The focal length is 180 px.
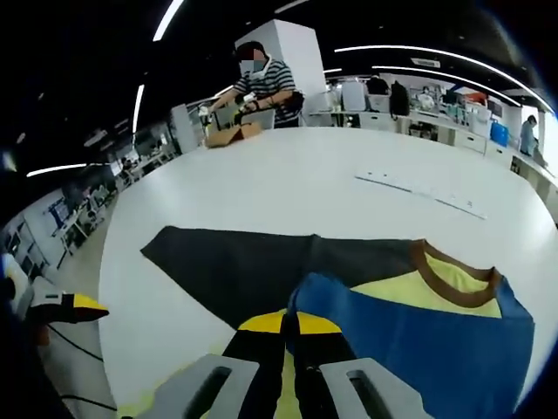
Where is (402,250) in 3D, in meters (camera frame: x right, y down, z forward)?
(0.138, 0.030, 0.188)

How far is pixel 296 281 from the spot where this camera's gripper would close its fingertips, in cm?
5.6

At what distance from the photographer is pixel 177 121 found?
12.950 feet

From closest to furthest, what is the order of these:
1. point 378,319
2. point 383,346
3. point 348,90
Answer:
point 383,346, point 378,319, point 348,90

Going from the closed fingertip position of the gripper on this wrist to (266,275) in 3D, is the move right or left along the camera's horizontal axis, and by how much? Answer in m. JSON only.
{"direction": "left", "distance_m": 0.033}

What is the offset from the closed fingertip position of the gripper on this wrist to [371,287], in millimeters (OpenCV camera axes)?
(71, 4, 30)

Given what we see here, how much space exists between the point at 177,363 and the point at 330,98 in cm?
280.7

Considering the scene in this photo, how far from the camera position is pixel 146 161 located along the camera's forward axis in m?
3.792

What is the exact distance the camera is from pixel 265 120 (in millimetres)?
1232

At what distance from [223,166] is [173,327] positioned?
0.570 meters

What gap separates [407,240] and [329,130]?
2.639 ft

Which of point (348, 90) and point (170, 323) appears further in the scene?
point (348, 90)

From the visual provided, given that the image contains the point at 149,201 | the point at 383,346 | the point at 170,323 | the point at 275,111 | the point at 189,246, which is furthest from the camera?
the point at 275,111

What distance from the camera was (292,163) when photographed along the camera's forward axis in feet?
1.598

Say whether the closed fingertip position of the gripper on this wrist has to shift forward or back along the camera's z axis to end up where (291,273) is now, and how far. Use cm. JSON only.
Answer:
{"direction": "forward", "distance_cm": 6.7}

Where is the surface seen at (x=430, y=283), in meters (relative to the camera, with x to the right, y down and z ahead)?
(0.148, 0.059, 0.141)

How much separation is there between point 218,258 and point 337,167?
33.7 centimetres

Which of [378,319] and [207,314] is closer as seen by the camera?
[378,319]

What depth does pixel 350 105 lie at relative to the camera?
1.870 m

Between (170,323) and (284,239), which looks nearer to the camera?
(170,323)

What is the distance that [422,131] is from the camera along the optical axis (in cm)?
306.4

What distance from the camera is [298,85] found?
2.192 metres

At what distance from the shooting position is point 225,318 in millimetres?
159

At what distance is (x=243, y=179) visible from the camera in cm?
46.0

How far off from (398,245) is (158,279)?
337 millimetres

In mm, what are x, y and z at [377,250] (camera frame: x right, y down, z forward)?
(109, 29, 199)

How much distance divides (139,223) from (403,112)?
2.491 metres
